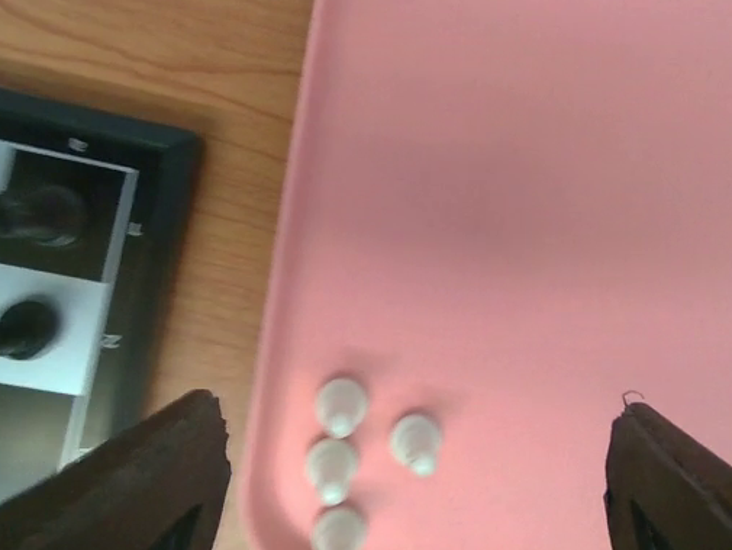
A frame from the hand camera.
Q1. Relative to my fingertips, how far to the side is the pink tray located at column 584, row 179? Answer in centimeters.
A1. Right: 5.3 cm.

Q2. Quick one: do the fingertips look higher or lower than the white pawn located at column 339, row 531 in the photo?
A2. Higher.

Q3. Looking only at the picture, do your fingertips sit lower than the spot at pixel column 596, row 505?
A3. No.

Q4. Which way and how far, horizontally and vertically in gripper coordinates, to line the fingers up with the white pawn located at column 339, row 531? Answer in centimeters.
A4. Left: 2.5 cm; down: 8.6 cm.

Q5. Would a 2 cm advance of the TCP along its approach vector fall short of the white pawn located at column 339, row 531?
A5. Yes.

